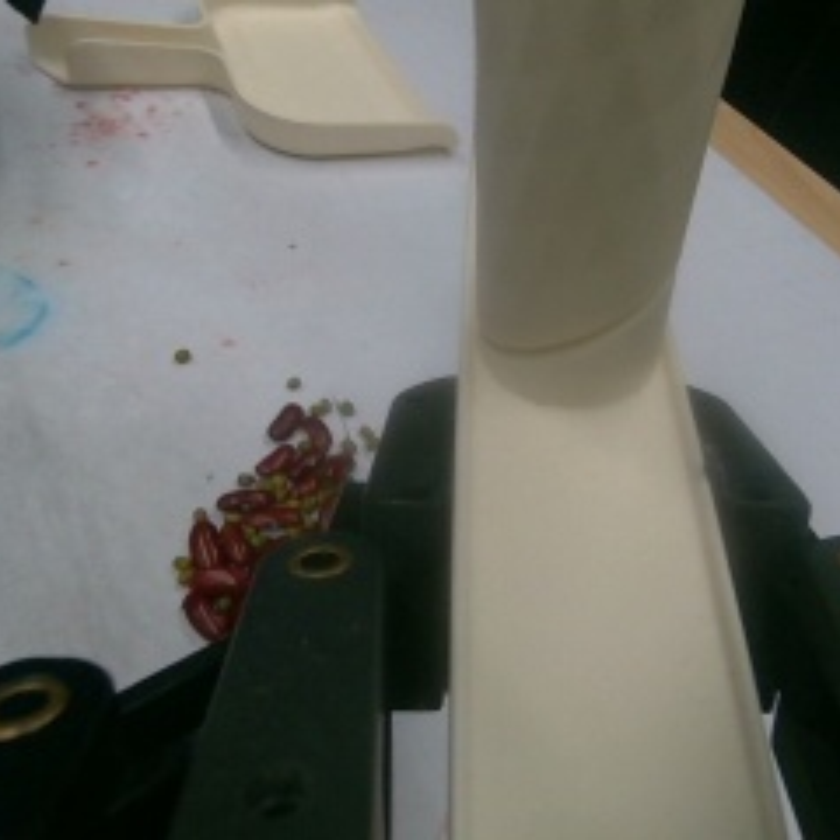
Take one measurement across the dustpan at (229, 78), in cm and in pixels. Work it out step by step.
True size: about 17.3 cm
Edges: (54, 78), (400, 78)
Size in pixels = 400 - 54 = 346 px
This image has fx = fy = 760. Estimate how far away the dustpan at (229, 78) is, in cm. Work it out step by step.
Depth = focal length * true size / size in pixels = 760 * 17.3 / 346 = 38.0 cm
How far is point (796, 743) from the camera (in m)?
0.07
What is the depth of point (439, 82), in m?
0.44
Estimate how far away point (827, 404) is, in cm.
31.5
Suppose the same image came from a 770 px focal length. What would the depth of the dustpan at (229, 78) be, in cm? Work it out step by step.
Depth = focal length * true size / size in pixels = 770 * 17.3 / 346 = 38.5 cm
